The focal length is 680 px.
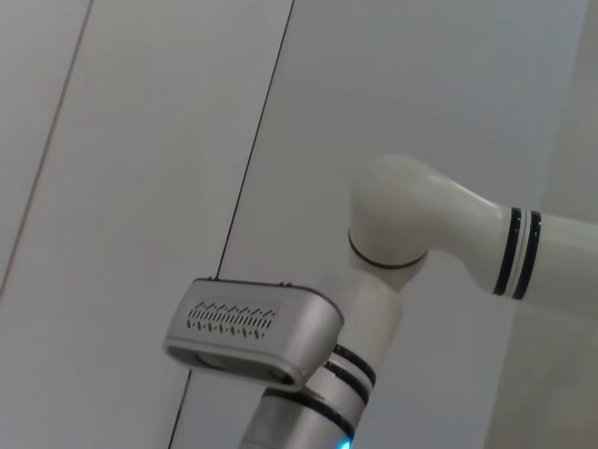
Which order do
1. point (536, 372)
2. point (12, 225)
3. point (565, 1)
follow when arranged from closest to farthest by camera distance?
point (12, 225), point (565, 1), point (536, 372)

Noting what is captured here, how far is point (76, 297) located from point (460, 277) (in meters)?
0.46

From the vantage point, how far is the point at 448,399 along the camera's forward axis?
837mm

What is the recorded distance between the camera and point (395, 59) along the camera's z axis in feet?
3.00

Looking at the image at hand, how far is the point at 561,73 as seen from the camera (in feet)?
2.84

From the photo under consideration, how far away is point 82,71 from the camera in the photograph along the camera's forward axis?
608 millimetres

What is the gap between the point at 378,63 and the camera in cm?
91.9

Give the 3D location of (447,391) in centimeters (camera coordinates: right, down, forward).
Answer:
(18.0, 20.3, 83.9)

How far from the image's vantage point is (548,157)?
2.809 feet

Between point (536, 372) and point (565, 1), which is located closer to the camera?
point (565, 1)

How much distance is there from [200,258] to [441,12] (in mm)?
457

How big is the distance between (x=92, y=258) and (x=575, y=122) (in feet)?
4.54

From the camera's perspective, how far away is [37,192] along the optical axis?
585mm

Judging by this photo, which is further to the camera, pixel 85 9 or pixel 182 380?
pixel 182 380

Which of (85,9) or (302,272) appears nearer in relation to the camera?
(85,9)

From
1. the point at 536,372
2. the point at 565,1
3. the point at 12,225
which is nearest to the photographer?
the point at 12,225

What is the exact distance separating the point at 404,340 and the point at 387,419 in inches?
3.86

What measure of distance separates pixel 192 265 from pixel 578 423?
1.07m

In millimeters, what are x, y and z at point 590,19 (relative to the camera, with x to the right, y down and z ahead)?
(726, -512, 1719)

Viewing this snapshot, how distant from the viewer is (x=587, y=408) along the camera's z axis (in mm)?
1527

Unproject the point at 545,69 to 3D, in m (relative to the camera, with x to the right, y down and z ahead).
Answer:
(0.311, -0.197, 0.872)

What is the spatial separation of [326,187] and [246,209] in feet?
0.38

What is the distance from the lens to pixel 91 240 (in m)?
0.67
